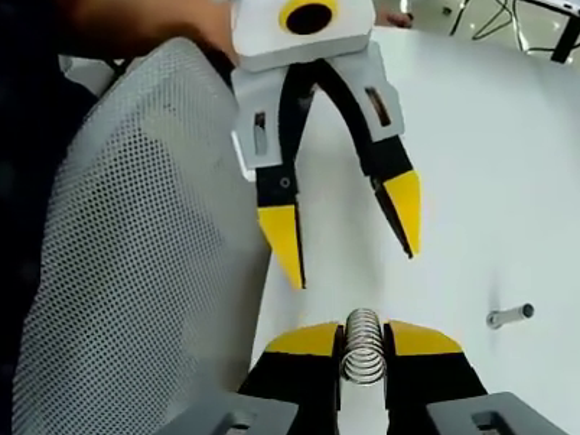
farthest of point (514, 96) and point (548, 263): Point (514, 96)
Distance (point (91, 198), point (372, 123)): 18.3cm
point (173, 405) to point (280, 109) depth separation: 4.4cm
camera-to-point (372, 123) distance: 16.4cm
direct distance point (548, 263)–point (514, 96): 23.9cm
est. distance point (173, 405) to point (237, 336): 9.0cm
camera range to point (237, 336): 26.0cm
